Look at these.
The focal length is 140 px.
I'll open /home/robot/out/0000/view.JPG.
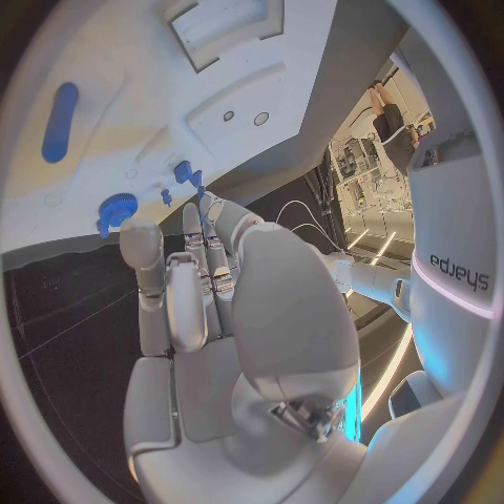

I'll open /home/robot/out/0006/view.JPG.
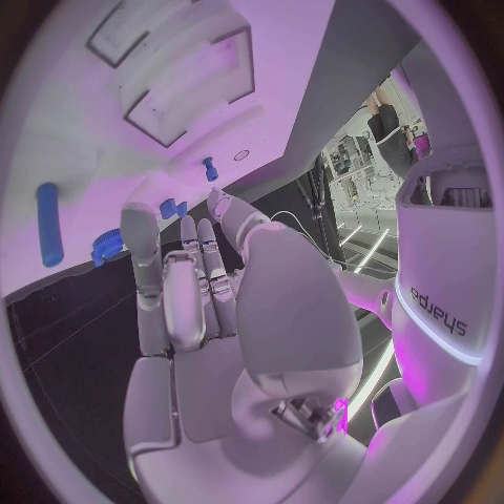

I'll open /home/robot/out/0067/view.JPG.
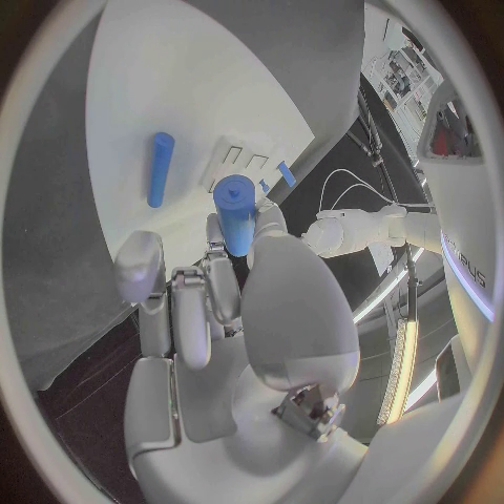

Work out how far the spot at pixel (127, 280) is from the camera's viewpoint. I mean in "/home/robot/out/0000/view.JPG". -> Roughly 60.3cm.
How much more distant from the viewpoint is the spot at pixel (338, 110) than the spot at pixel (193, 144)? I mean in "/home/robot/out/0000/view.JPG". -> Roughly 4.1cm.
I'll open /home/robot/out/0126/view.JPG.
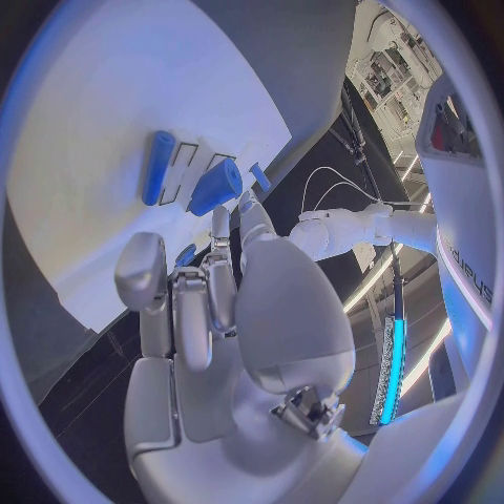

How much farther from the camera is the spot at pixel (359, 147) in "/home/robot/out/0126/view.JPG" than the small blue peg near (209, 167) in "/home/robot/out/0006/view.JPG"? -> 30.5cm.
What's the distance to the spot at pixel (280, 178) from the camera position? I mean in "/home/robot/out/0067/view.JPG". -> Roughly 35.1cm.
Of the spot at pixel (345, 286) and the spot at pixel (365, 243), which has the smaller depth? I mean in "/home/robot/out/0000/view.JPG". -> The spot at pixel (345, 286).
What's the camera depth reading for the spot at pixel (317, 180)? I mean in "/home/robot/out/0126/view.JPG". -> Roughly 57.5cm.
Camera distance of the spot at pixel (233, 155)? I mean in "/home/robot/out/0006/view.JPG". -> Roughly 16.1cm.
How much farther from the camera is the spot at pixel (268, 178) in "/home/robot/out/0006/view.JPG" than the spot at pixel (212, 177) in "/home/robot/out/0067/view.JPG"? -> 23.4cm.
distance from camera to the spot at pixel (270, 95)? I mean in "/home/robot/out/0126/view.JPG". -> Roughly 11.0cm.
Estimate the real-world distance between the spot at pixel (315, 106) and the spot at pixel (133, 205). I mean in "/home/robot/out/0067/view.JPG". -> Roughly 25.7cm.
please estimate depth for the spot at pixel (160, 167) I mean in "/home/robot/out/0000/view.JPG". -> Roughly 14.7cm.
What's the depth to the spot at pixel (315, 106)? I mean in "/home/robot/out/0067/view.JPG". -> Roughly 15.7cm.
